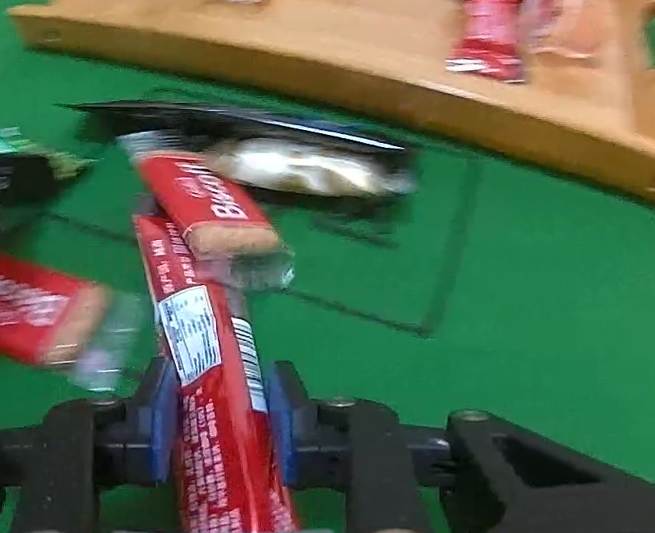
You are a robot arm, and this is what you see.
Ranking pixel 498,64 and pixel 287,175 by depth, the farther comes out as pixel 498,64.
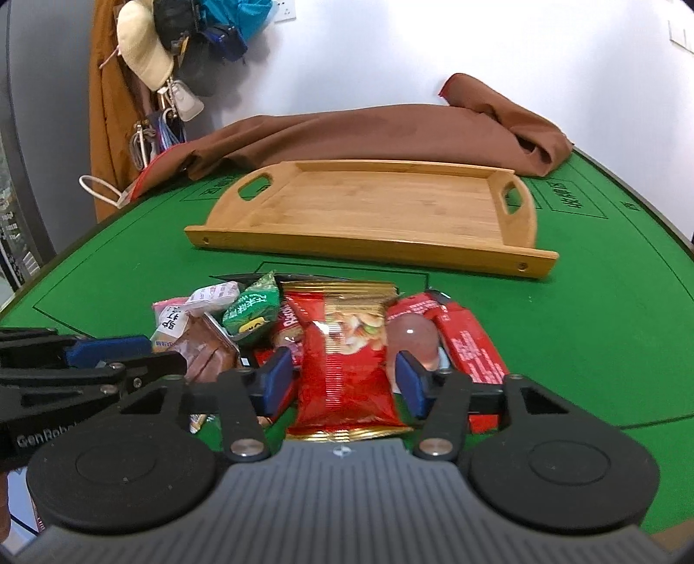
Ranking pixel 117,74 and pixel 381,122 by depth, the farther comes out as pixel 117,74.
